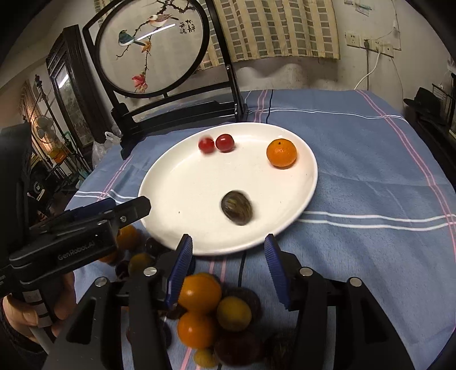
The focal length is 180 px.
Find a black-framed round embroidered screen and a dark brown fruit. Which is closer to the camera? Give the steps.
Black-framed round embroidered screen: pixel (160, 71), depth ~ 31.5 cm
Dark brown fruit: pixel (237, 211), depth ~ 18.1 cm
Comparison: 18.1 < 31.5
Closer to the camera: dark brown fruit
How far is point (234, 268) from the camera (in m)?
0.169
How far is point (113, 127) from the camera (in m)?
1.300
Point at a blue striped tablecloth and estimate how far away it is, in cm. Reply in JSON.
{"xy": [370, 199], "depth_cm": 17.7}
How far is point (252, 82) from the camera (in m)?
0.883
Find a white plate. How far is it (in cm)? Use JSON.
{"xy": [185, 185], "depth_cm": 27.2}
